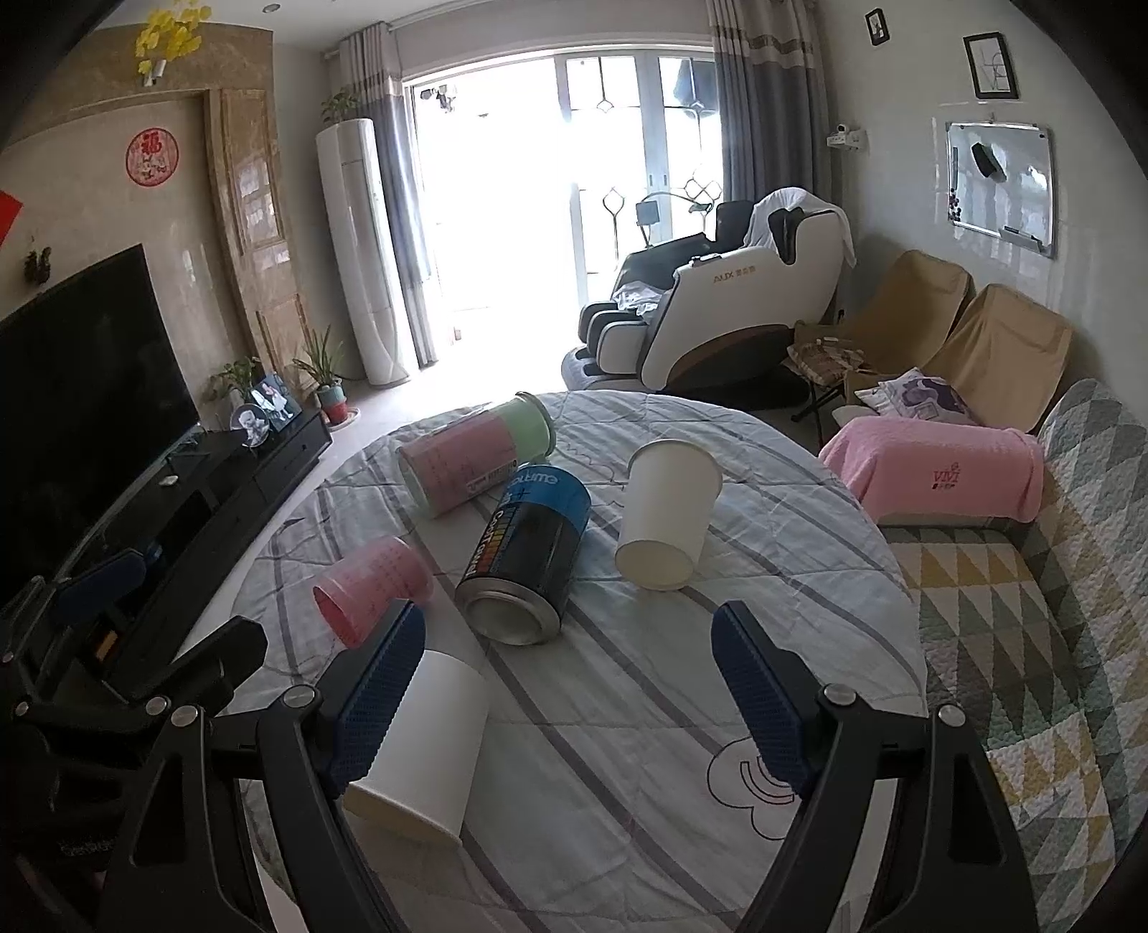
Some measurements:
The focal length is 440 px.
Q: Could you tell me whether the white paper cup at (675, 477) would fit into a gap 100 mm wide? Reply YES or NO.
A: YES
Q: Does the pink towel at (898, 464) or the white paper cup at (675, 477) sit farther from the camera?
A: the pink towel
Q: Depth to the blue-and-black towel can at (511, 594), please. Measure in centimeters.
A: approx. 23.3 cm
